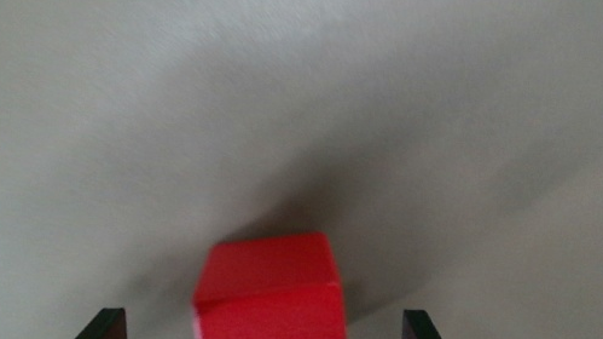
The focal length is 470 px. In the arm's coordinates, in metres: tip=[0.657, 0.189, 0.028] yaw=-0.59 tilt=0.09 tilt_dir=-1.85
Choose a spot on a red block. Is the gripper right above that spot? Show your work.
Red block: at (268, 296)
Going straight down, the gripper lands at: (265, 320)
Error right in the picture ≈ 0.002 m
Error up in the picture ≈ 0.016 m
Picture right, in the arm's axes = (cos(yaw), sin(yaw)) = (cos(-0.59), sin(-0.59)) = (0.831, -0.556)
Picture up, in the arm's axes = (-sin(yaw), cos(yaw)) = (0.556, 0.831)
Move = error right * picture right + error up * picture up = 0.002 * (0.831, -0.556) + 0.016 * (0.556, 0.831) = (0.011, 0.012) m
Target = tip + move = (0.657, 0.189) + (0.011, 0.012) = (0.668, 0.201) m
Distance to move = sqrt(0.011^2 + 0.012^2) = 0.016 m
Lined up (within 0.02 m)? 0.016 < 0.02, so yes
